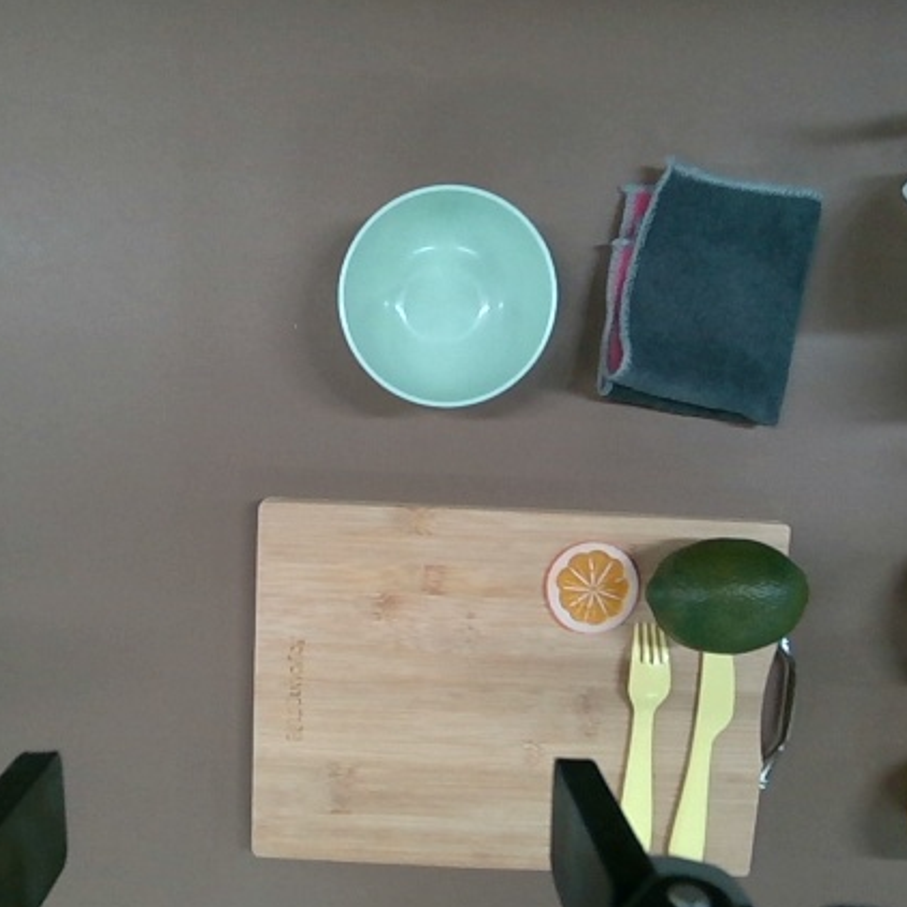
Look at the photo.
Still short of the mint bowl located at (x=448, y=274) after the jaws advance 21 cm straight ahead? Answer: Yes
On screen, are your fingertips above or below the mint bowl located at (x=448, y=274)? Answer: Below
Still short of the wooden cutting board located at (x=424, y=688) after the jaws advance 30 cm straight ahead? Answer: Yes
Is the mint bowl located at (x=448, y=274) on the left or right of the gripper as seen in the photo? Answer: Right
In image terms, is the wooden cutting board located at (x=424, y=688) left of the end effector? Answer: No
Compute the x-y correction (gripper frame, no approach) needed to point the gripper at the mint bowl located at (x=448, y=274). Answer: 6.0 cm to the right / 14.0 cm up
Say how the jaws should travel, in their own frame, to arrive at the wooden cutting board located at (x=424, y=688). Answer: 4.8 cm to the right / 11.7 cm down / 35.3 cm forward
